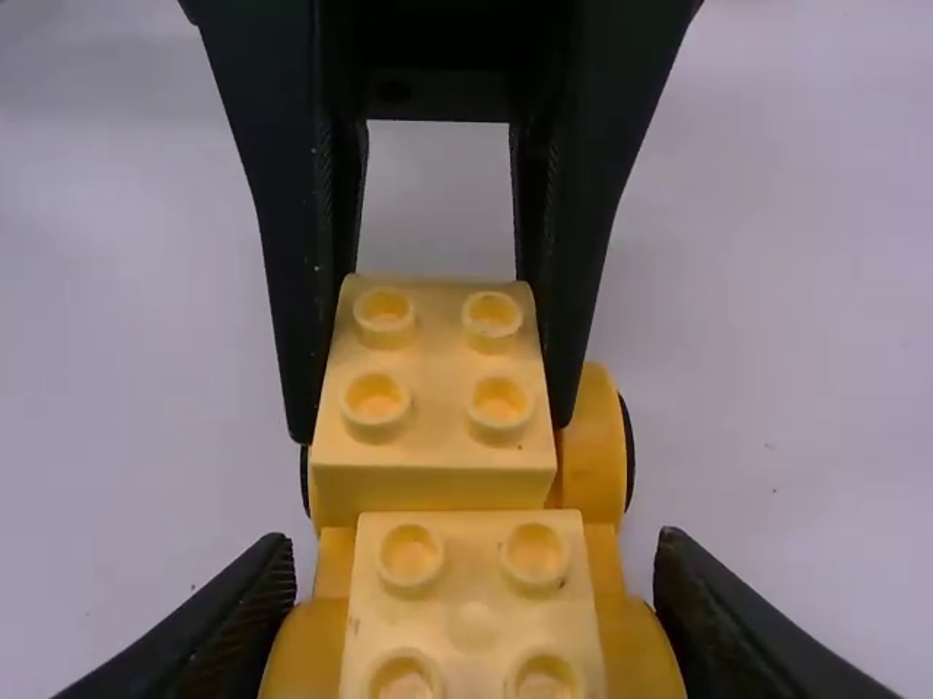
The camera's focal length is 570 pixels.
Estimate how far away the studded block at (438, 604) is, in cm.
7.0
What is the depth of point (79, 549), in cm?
11.5
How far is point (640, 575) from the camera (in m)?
0.07
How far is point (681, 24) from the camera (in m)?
0.07
